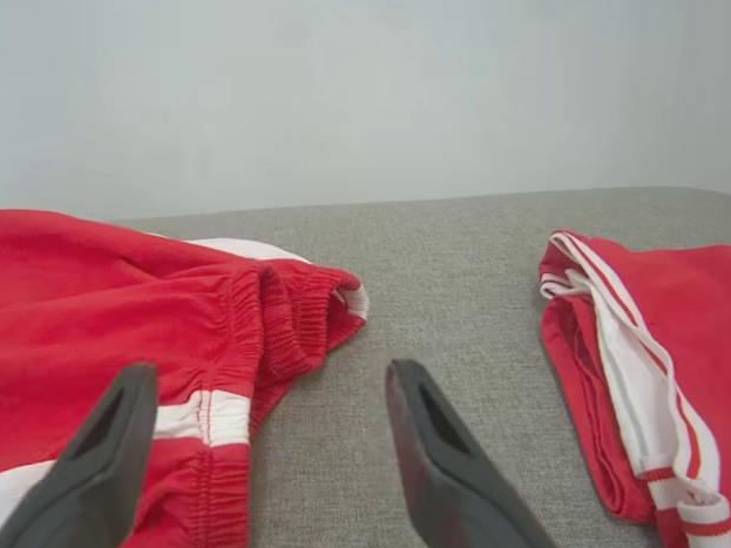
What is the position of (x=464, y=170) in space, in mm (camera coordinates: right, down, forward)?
(88, -93, 547)

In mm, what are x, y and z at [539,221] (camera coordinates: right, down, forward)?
(103, -31, 365)

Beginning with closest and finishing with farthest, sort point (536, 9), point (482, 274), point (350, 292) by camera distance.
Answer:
point (350, 292) < point (482, 274) < point (536, 9)

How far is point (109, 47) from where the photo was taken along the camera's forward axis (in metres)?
0.49

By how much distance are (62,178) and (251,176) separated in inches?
7.56

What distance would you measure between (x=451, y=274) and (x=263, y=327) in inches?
4.72

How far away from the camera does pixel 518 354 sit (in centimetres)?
24.5

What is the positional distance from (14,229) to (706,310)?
30.1 cm

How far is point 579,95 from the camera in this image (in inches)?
20.19

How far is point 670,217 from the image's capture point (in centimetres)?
39.8

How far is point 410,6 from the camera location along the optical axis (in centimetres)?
48.3

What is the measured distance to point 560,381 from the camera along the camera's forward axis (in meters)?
0.23

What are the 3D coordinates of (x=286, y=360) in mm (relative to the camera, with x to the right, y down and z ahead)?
(-30, 33, 214)

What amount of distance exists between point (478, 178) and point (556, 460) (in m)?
0.38

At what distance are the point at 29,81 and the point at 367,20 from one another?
1.014 feet

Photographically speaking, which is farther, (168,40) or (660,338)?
(168,40)

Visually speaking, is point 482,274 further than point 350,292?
Yes

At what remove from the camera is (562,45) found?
1.621 ft

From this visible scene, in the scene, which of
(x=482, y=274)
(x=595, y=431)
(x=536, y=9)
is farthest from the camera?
(x=536, y=9)

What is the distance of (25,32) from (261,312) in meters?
0.44

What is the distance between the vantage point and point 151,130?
0.53 metres

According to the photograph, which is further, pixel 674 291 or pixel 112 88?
pixel 112 88

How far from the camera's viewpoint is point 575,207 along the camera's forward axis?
39.7 centimetres
